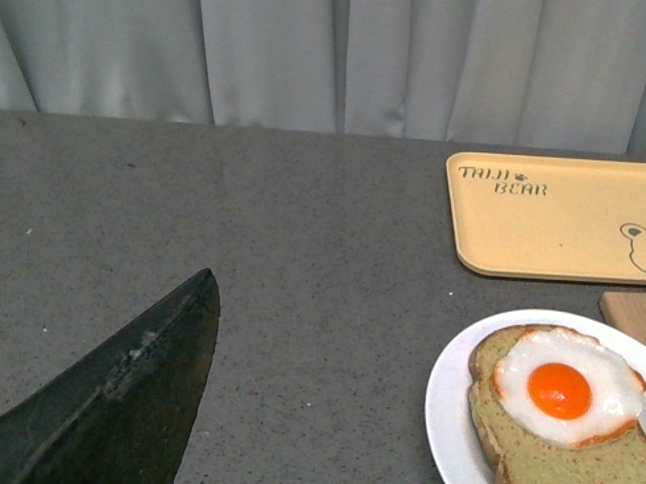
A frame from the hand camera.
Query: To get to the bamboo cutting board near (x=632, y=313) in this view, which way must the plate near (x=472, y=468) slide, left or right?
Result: right
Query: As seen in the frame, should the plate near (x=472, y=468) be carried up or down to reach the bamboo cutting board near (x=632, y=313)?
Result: up
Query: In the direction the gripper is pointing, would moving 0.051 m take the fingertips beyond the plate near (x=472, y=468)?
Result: No.
